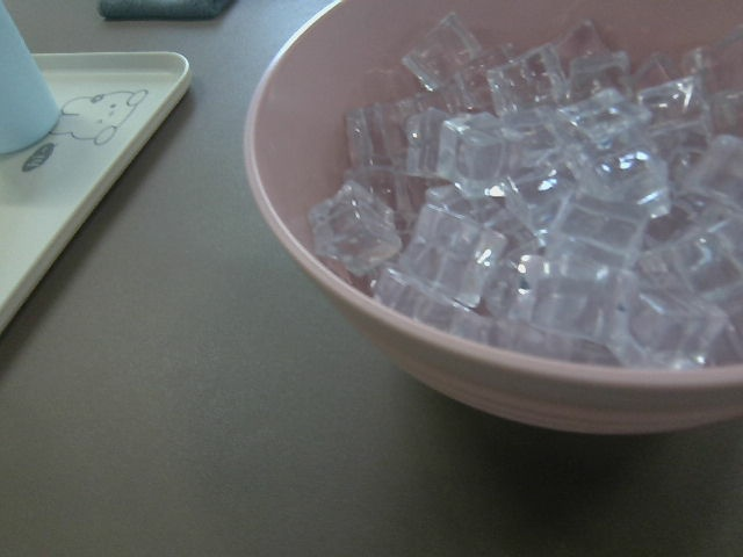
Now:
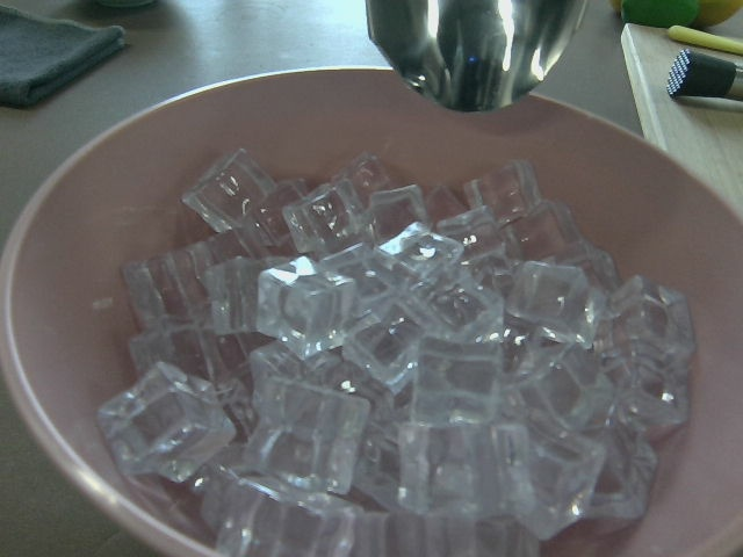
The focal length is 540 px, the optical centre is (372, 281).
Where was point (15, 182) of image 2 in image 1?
[202, 53]
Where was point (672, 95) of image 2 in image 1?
out of view
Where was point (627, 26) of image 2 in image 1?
out of view
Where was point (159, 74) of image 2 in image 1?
out of view
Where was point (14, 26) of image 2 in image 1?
out of view
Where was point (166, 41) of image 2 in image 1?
out of view
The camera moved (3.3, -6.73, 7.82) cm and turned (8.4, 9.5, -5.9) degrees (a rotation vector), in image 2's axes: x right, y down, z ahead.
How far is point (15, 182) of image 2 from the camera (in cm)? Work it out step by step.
Match in image 1: (202, 53)
Lens distortion: small
Corrected for the turn = (202, 53) rotated by (-8.4, -9.5, 5.9) degrees = (131, 110)
Disparity in x = 131 − 15 = 116 px
Pixels from centre = 131 − 372 = -241 px
Depth = (focal length × move right − pixels from centre × move ahead) / disparity = (540 × 3.3 − (-241) × 7.82) / 116 = (1782 − (-1884.62)) / 116 = 3666.62 / 116 = 31.6 cm
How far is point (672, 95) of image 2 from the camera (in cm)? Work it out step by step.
Match in image 1: out of view, so can't triangulate
Estimated depth ≈ 39.5 cm
